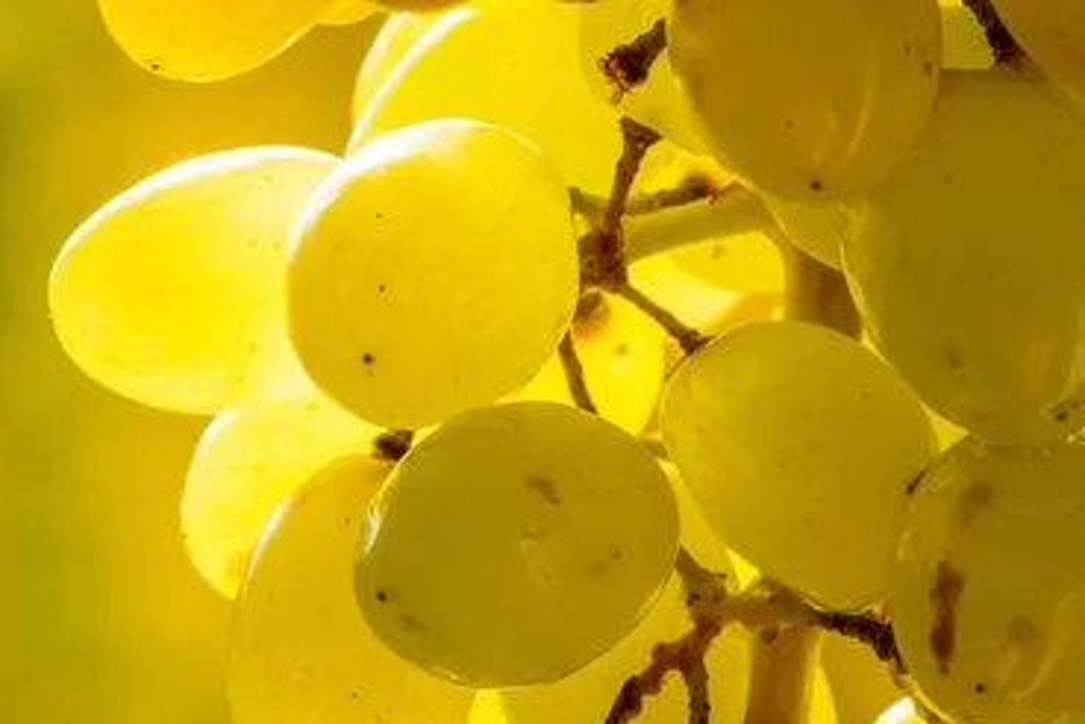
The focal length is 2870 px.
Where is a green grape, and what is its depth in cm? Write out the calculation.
Position in the image: (998, 263)
Edges: (974, 75), (1021, 442)
Size in pixels = √((1021 − 974)² + (442 − 75)²) = 370 px
True size ≈ 2.1 cm
Distance from the camera = focal length × true size / size in pixels = 2870 × 2.1 / 370 = 16.3 cm
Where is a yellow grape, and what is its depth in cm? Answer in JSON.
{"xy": [330, 672], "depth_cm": 18.3}
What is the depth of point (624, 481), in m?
0.171
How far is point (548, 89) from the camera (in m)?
0.201
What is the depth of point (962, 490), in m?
0.165
